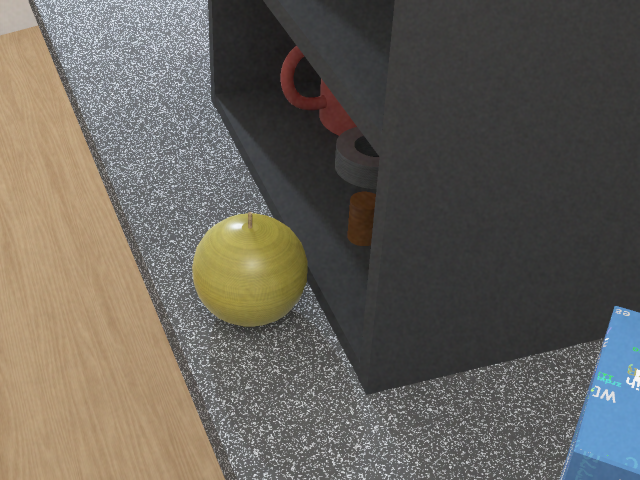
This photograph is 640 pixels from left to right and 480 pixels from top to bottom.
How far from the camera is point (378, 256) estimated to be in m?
0.461

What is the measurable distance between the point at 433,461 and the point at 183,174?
1.023 ft

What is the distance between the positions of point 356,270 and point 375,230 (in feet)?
0.429

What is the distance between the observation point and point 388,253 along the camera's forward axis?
0.458 m

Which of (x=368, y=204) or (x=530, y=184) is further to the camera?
(x=368, y=204)

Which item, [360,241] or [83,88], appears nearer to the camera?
[360,241]

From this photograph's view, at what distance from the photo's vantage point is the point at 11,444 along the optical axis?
1563 millimetres

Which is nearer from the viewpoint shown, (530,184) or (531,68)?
(531,68)

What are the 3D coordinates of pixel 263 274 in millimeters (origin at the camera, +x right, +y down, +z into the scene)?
(-32, 20, 519)

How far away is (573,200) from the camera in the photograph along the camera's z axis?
48.1 cm

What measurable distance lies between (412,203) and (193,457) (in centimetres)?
120.9

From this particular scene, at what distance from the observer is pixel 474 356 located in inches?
20.91

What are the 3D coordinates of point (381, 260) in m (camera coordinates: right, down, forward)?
(0.031, 0.010, 0.459)

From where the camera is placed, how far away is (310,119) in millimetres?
738

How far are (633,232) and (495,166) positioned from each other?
116 mm

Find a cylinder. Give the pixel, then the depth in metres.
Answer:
(361, 218), 0.594 metres

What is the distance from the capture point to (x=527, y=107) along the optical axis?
43.2 centimetres

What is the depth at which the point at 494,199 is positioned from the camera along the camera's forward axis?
461mm
